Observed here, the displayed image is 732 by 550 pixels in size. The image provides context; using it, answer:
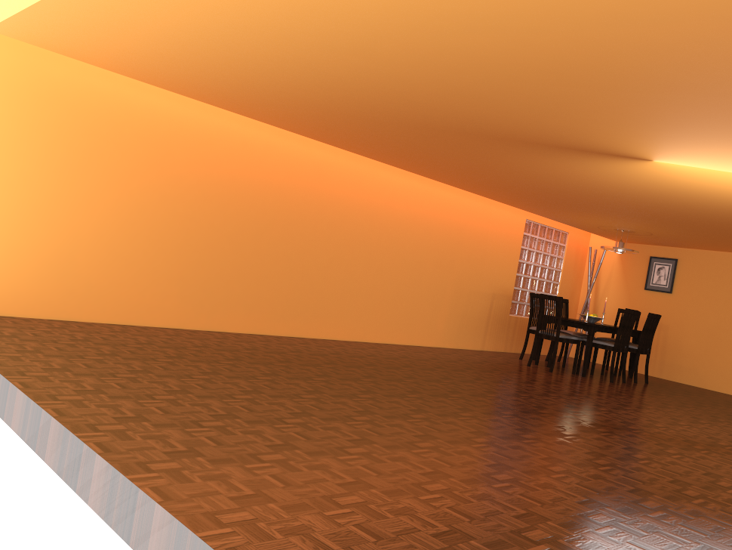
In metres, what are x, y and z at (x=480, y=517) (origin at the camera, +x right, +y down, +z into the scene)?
(0.37, 0.78, 2.16)

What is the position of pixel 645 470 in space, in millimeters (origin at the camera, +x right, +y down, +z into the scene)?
(1352, 944, 3251)

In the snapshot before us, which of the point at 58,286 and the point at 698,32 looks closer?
the point at 698,32

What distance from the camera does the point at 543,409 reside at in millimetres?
4527

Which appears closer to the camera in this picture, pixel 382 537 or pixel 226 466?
pixel 382 537

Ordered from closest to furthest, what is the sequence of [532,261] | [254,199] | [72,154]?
[72,154] < [254,199] < [532,261]

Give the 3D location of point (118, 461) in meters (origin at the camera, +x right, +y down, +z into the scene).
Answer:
(-0.77, 0.58, 2.08)

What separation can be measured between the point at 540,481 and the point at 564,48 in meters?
1.73

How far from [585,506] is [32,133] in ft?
13.3

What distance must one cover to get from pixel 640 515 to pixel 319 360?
9.35ft

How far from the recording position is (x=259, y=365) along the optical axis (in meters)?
4.32

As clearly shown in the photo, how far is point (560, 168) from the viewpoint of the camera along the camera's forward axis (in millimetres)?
5001

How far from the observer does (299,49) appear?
322 cm

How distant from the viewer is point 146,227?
5.09m

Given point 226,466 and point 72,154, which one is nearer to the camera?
point 226,466

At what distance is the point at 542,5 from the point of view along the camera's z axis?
2.29 meters

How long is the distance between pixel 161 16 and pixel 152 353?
1968 mm

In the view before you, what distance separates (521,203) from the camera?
7.20 m

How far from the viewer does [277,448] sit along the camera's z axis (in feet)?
8.29

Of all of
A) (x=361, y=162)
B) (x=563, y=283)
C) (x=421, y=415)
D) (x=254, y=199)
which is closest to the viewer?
(x=421, y=415)

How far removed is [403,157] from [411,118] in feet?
4.71

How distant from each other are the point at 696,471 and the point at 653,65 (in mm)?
2054

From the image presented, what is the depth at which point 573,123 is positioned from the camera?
370 centimetres
